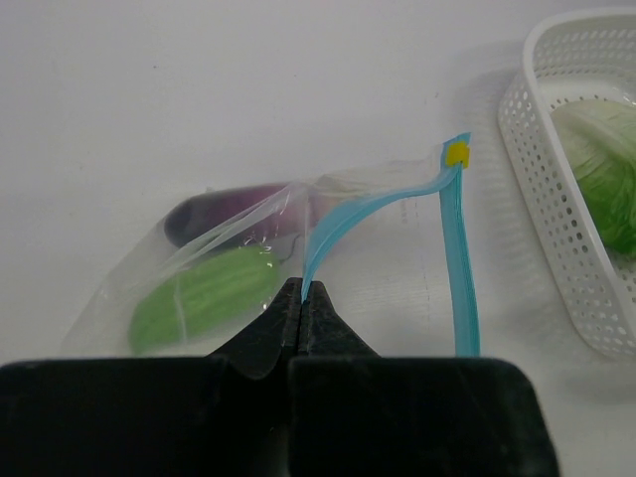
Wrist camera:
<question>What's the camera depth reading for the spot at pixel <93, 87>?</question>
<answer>0.364 metres</answer>
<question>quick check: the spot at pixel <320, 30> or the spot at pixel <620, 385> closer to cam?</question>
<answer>The spot at pixel <620, 385></answer>
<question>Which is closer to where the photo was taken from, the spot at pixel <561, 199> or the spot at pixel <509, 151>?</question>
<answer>The spot at pixel <561, 199></answer>
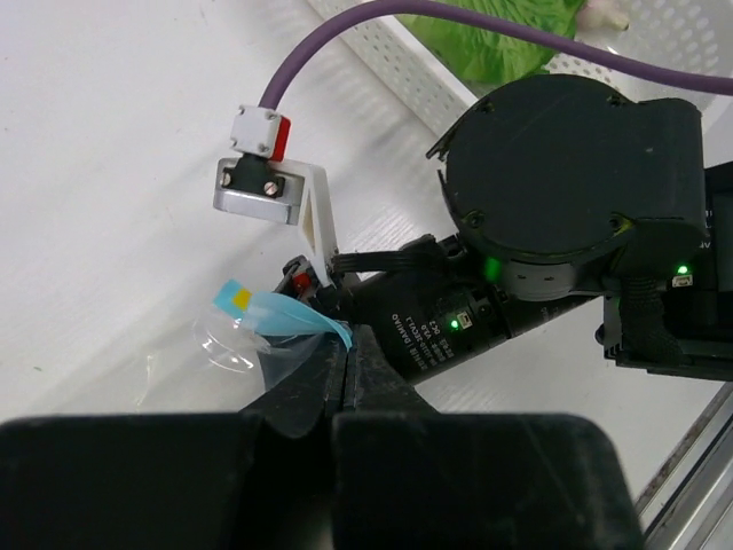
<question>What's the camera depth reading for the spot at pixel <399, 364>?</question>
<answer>0.192 metres</answer>
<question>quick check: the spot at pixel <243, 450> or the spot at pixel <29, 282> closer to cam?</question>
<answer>The spot at pixel <243, 450></answer>
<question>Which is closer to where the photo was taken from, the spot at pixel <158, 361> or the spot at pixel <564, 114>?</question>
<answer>The spot at pixel <564, 114></answer>
